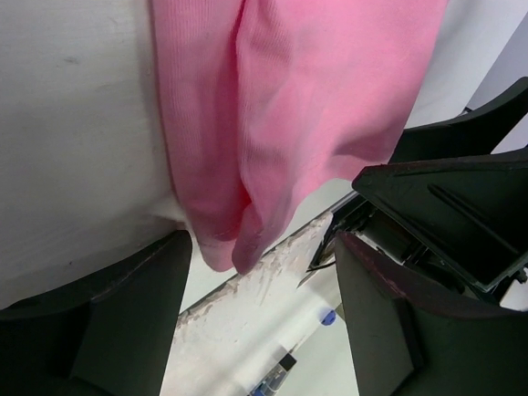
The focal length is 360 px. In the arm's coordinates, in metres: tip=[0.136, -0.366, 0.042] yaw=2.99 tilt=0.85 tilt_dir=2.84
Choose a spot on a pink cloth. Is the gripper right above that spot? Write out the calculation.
Pink cloth: pixel (292, 71)
Where the gripper would land: (221, 203)
Error right in the image ≈ 0.027 m
Error up in the image ≈ 0.062 m
Image right, in the arm's axes = (cos(yaw), sin(yaw)) = (cos(2.99), sin(2.99)) = (-0.989, 0.151)
Image up, in the arm's axes = (-sin(yaw), cos(yaw)) = (-0.151, -0.989)
Move = error right × image right + error up × image up = 0.027 × (-0.989, 0.151) + 0.062 × (-0.151, -0.989) = (-0.036, -0.057) m
Target = tip + move = (0.136, -0.366) + (-0.036, -0.057) = (0.100, -0.423) m
Distance to move = √((-0.036)² + (-0.057)²) = 0.067 m
Lined up (within 0.02 m)? 0.067 ≥ 0.02, so no
